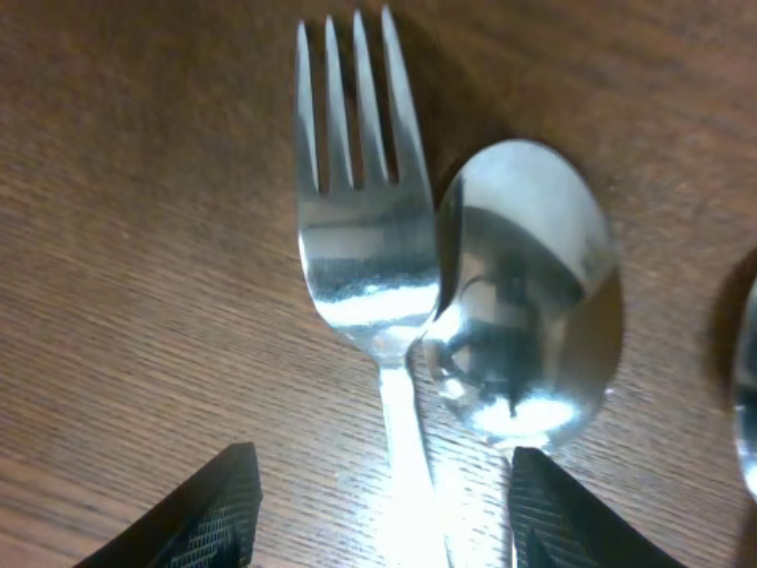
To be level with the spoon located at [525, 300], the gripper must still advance 1 inch.
